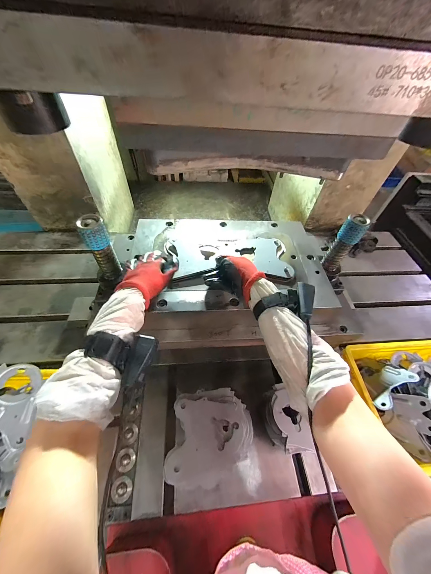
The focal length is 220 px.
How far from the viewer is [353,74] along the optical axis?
146mm

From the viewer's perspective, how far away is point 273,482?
0.487 metres

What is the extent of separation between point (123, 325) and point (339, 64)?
350 millimetres

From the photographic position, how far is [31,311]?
73.1 cm

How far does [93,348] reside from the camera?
0.937 feet

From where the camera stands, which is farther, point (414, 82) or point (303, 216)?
point (303, 216)

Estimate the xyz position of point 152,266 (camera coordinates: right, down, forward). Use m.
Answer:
(-0.119, -0.039, 0.412)

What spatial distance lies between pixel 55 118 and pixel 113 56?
0.209 meters

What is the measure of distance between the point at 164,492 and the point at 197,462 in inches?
6.31

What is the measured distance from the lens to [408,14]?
175 millimetres

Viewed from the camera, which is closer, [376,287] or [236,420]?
[236,420]

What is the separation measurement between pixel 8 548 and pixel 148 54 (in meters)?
0.358

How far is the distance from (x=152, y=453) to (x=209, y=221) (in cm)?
60.5

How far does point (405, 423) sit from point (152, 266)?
25.45 inches

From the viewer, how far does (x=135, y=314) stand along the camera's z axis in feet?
1.134

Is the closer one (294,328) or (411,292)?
(294,328)

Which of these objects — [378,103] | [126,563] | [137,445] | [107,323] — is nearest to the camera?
[378,103]

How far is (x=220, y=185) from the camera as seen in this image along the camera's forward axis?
1900 millimetres

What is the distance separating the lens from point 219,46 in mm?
130

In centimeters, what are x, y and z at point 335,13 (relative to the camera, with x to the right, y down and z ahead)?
(9.5, -21.7, 17.2)

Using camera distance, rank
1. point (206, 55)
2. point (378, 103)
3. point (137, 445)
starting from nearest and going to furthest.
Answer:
point (206, 55) → point (378, 103) → point (137, 445)

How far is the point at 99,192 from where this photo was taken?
0.909 meters

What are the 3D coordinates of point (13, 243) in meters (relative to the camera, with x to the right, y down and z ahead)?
(-0.833, -0.180, 0.900)
